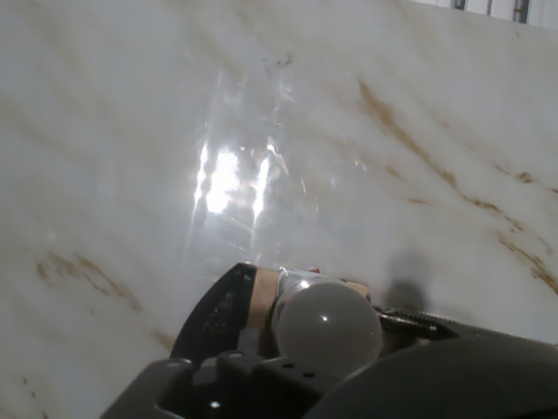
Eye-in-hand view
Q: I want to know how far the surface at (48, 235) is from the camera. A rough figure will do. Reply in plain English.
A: I'd say 339 mm.
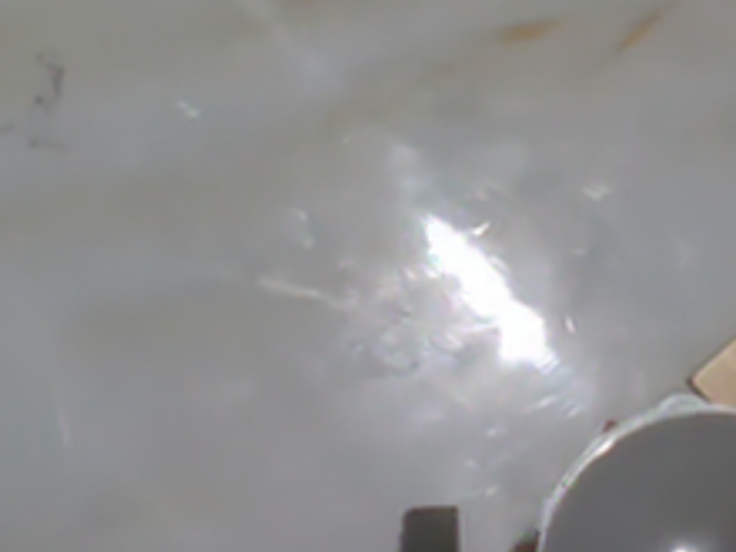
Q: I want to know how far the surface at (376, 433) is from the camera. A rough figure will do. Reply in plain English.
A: I'd say 320 mm.
